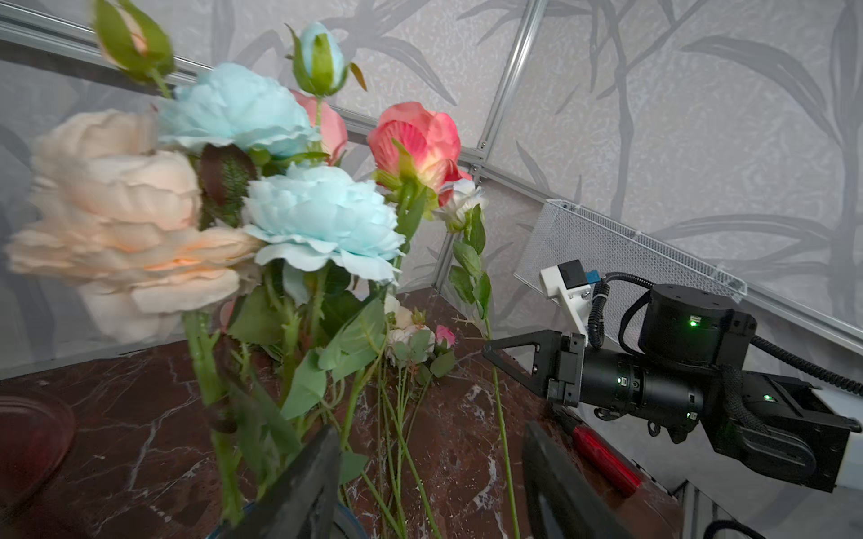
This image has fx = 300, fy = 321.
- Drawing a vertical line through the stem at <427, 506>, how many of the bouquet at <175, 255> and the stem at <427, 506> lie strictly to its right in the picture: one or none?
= none
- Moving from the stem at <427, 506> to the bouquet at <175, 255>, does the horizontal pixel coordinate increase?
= no
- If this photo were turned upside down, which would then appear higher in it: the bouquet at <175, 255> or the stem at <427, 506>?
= the stem
